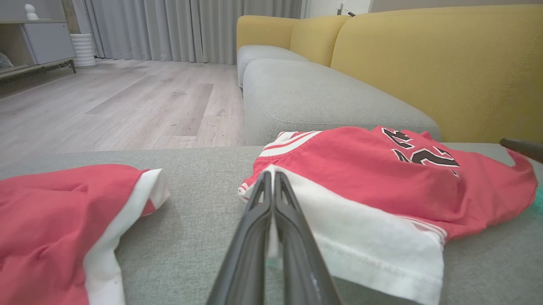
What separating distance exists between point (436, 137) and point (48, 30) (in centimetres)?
287.1

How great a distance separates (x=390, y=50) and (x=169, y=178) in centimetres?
103.5

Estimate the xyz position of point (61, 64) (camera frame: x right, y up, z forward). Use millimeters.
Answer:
(-2328, 1084, 2159)

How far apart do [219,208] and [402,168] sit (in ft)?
0.535

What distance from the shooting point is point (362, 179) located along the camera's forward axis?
7.16 inches

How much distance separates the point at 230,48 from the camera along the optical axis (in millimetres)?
3121

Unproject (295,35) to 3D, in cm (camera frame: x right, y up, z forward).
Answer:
(24.9, 136.7, 222.0)

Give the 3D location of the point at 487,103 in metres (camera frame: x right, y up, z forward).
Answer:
(0.587, 0.158, 0.537)

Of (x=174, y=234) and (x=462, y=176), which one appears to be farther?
(x=462, y=176)

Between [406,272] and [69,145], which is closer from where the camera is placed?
[406,272]

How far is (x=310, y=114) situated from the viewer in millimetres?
536

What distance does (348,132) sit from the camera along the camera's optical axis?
0.673 ft

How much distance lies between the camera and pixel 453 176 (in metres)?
0.178

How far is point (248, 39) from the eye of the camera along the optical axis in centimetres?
251.6

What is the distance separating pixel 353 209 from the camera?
0.113 metres

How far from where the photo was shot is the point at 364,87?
2.633ft

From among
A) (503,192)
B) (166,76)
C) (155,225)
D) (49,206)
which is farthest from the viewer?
(166,76)

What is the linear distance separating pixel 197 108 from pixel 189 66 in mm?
1713

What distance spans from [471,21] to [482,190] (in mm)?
700

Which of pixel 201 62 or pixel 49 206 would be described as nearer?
pixel 49 206

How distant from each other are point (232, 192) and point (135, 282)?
0.103 m

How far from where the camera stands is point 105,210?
126 millimetres

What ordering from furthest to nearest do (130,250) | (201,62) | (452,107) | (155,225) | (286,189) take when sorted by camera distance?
(201,62) → (452,107) → (155,225) → (130,250) → (286,189)
